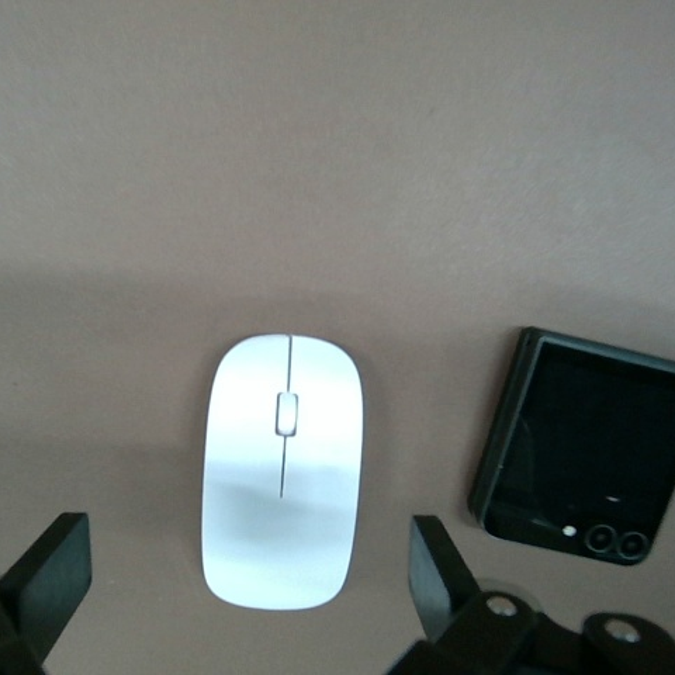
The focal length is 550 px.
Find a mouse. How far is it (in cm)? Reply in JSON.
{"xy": [284, 432], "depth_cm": 19.3}
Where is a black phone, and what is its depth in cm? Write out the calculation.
Pixel: (596, 421)
Opposite edges: (559, 550), (621, 348)
Apparent size = √((621 - 559)² + (550 - 348)²) = 211 px
Real size ≈ 8.2 cm
Distance from the camera = focal length × real size / apparent size = 550 × 8.2 / 211 = 21.4 cm
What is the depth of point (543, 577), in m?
0.23
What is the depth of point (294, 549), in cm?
19.9
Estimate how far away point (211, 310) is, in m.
0.21
